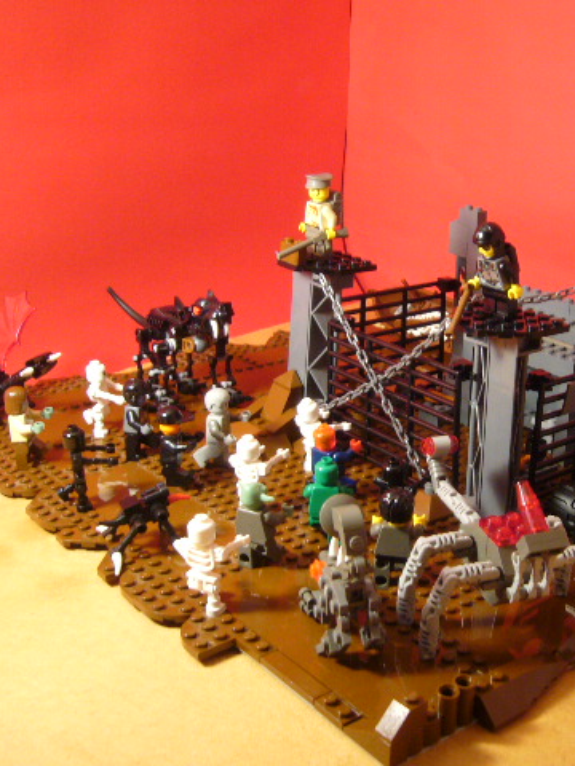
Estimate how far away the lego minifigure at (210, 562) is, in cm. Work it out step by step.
Opposite edges: (237, 534), (207, 617)
Real size: about 3.4 cm
Size in pixels = sqrt((237 - 207)^2 + (617 - 534)^2) = 88 px
Focal length: about 1030 px
Distance from the camera = focal length * real size / size in pixels = 1030 * 3.4 / 88 = 39.8 cm
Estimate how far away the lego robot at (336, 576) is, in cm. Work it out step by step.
Opposite edges: (340, 495), (366, 652)
Real size: about 5.9 cm
Size in pixels = sqrt((366 - 340)^2 + (652 - 495)^2) = 159 px
Distance from the camera = focal length * real size / size in pixels = 1030 * 5.9 / 159 = 38.2 cm
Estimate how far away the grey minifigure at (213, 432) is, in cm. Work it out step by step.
Opposite edges: (219, 386), (204, 469)
Real size: about 4.3 cm
Size in pixels = sqrt((219 - 204)^2 + (469 - 386)^2) = 84 px
Distance from the camera = focal length * real size / size in pixels = 1030 * 4.3 / 84 = 52.7 cm
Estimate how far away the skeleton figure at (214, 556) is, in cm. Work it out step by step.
Opposite edges: (238, 534), (208, 617)
Real size: about 3.4 cm
Size in pixels = sqrt((238 - 208)^2 + (617 - 534)^2) = 88 px
Distance from the camera = focal length * real size / size in pixels = 1030 * 3.4 / 88 = 39.8 cm
